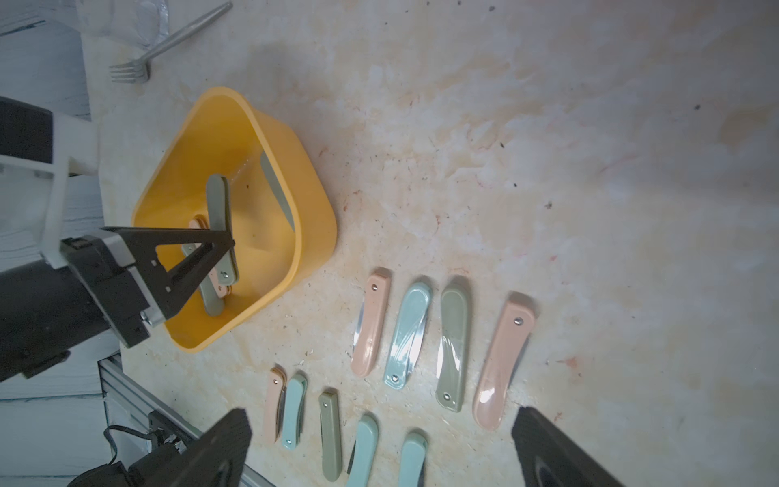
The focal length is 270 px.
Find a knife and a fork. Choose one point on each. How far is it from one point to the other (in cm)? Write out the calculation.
Knife: at (517, 320), depth ≈ 19.7 cm
Fork: at (131, 72), depth ≈ 36.4 cm
Gap in the image plane ≈ 51.4 cm
Depth gap = 36.4 − 19.7 = 16.7 cm
Distance = √(gap in the image plane² + depth gap²) = √(51.4² + 16.7²) = 54.0 cm
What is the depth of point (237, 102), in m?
0.216
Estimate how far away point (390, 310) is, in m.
0.249
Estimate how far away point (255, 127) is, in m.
0.203
